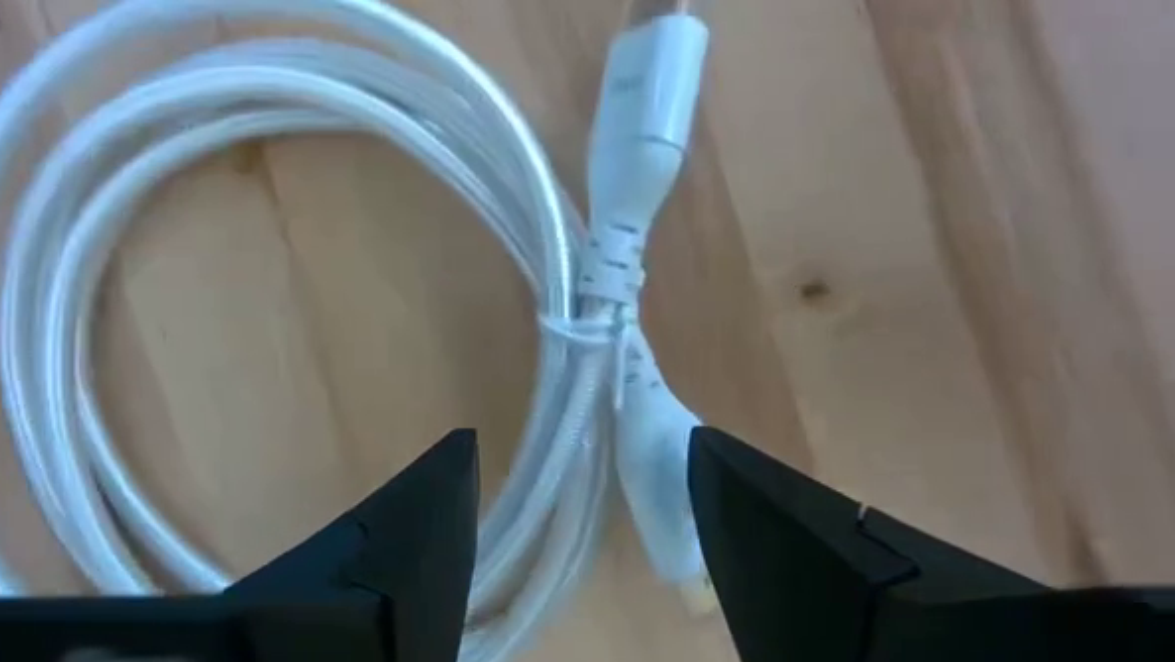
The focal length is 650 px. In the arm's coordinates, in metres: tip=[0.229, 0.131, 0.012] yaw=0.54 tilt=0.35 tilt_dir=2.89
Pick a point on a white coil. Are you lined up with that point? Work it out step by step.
White coil: pixel (266, 298)
Where the gripper would land: (606, 451)
Error right in the picture: about -0.078 m
Error up in the picture: about 0.026 m
Picture right, in the arm's axes = (cos(yaw), sin(yaw)) = (cos(0.54), sin(0.54)) = (0.858, 0.514)
Picture up, in the arm's axes = (-sin(yaw), cos(yaw)) = (-0.514, 0.858)
Move = error right * picture right + error up * picture up = -0.078 * (0.858, 0.514) + 0.026 * (-0.514, 0.858) = (-0.080, -0.018) m
Goal = tip + move = (0.229, 0.131) + (-0.080, -0.018) = (0.149, 0.113) m
Length of the move = sqrt((-0.080)^2 + (-0.018)^2) = 0.082 m
Lined up (within 0.02 m)? 0.082 >= 0.02, so no
